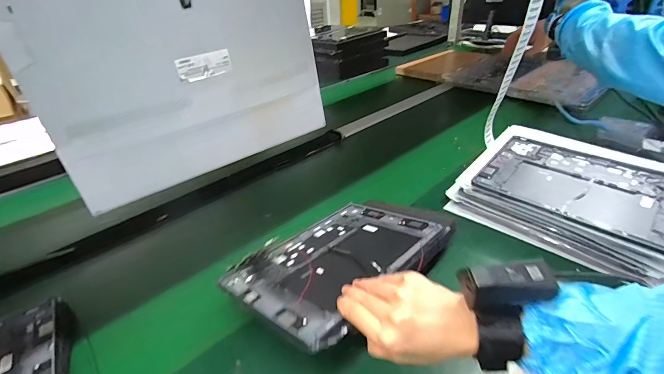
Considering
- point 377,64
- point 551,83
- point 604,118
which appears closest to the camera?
point 604,118

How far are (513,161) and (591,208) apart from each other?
143mm

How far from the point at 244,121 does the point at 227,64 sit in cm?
14.9

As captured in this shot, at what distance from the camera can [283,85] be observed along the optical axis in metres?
0.646

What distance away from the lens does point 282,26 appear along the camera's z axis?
0.609 m

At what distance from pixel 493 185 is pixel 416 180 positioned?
0.183m

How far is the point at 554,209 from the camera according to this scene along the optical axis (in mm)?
478

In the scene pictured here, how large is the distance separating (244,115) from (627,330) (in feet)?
1.980

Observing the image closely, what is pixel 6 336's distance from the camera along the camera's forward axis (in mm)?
395

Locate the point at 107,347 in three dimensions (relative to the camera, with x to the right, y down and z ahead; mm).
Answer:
(-265, 189, 403)

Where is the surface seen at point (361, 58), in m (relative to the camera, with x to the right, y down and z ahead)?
(0.117, -0.509, 1.357)

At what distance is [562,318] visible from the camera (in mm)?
260

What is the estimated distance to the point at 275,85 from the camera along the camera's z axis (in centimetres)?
64.5

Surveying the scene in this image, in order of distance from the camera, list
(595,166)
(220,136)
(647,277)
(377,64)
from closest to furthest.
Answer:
(647,277)
(595,166)
(220,136)
(377,64)

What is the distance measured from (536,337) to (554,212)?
271mm

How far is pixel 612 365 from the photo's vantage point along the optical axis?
24.0 cm

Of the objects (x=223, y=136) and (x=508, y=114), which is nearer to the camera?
(x=223, y=136)

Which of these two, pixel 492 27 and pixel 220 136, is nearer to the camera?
pixel 220 136

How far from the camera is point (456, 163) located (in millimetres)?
625

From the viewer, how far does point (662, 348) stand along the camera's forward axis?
0.238m

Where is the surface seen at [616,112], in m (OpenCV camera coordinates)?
(0.638, -0.167, 0.765)

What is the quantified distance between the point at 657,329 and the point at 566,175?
33.0cm

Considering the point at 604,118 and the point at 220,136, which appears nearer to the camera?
the point at 220,136
